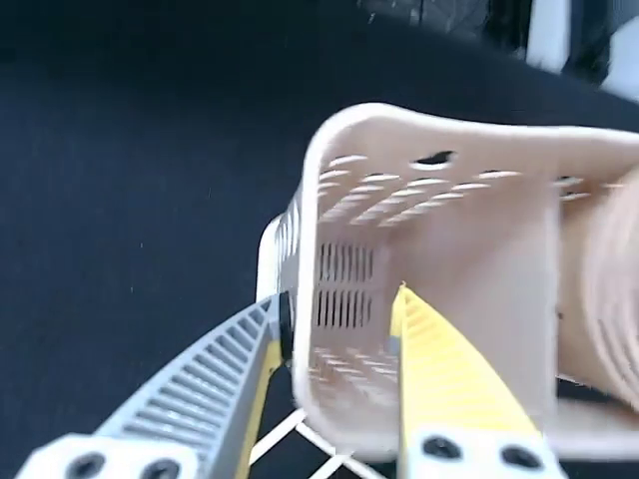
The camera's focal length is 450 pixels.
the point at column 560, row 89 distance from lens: 32.0 cm
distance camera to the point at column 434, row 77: 30.0 cm
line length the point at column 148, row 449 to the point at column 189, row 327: 17.1 cm
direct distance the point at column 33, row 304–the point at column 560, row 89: 35.4 cm
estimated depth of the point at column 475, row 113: 30.1 cm
